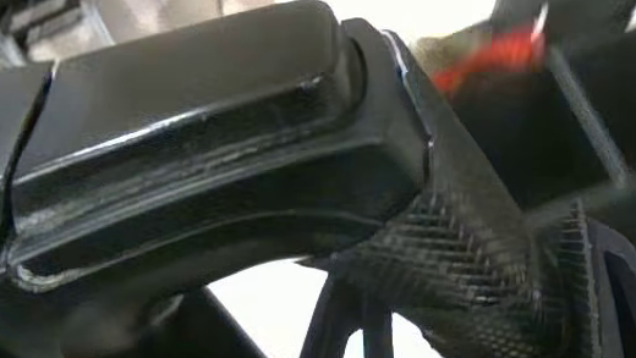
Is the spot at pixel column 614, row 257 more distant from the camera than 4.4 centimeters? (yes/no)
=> Yes
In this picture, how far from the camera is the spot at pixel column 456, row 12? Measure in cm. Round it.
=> 55 centimeters
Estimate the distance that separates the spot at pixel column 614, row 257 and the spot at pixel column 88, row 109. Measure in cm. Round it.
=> 7 centimeters
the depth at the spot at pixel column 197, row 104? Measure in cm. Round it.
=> 8 centimeters
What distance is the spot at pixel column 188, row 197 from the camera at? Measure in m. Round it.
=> 0.08 meters
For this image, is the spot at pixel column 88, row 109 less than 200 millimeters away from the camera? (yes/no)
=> Yes
